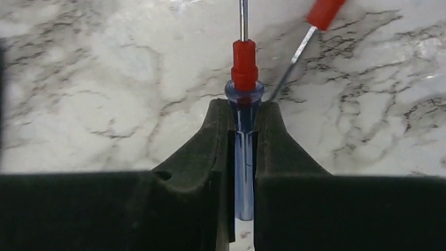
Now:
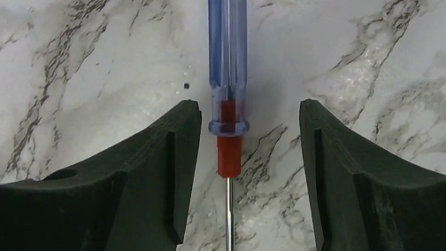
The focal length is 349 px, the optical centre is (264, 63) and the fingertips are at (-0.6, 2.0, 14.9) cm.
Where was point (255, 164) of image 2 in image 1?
[346, 35]
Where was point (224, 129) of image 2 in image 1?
out of view
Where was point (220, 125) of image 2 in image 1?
out of view
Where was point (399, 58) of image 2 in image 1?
out of view
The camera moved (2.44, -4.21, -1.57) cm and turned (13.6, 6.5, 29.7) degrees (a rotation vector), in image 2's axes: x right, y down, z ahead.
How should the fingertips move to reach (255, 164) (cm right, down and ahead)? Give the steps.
Match in image 1: (346, 35)
Lens distortion: small
Without the rotation = (346, 35) rotated by (-13.6, -6.5, -29.7) degrees = (303, 88)
Disparity in y = 88 - 164 = -76 px
Pixels from centre = 88 - 63 = 25 px
Depth = (focal length * move down - pixels from centre * move ahead) / disparity = (349 * (-4.21) - 25 * (-1.57)) / (-76) = (-1469.29 - (-39.25)) / (-76) = -1430.04 / (-76) = 18.8 cm
Right of the camera = (x - centre x) * depth / focal length = (255 - 264) * 18.8 / 349 = -0.5 cm
Down from the camera = (y - centre y) * depth / focal length = (164 - 63) * 18.8 / 349 = 5.4 cm
From the fingertips = (right, down, depth) - fingertips = (-0.5, 5.4, 18.8) - (-0.6, 2.0, 14.9) = (0.1, 3.4, 3.9) cm
Between the fingers? no
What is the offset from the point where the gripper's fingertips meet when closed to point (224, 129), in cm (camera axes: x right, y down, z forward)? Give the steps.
Match in image 1: out of view, so can't triangulate
Estimated depth ≈ 16.8 cm
Right of the camera = (x - centre x) * depth / focal length = (224 - 264) * 16.8 / 349 = -1.9 cm
Down from the camera = (y - centre y) * depth / focal length = (129 - 63) * 16.8 / 349 = 3.2 cm
From the fingertips = (right, down, depth) - fingertips = (-1.9, 3.2, 16.8) - (-0.6, 2.0, 14.9) = (-1.3, 1.2, 1.9) cm
Between the fingers? no
